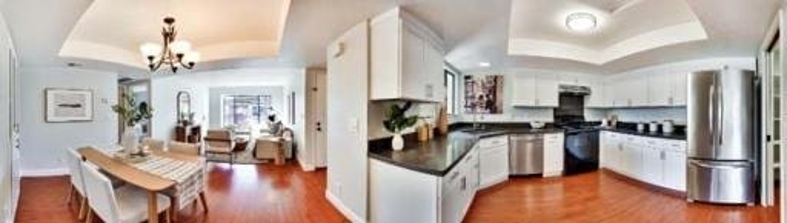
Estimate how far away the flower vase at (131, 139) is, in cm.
371.6
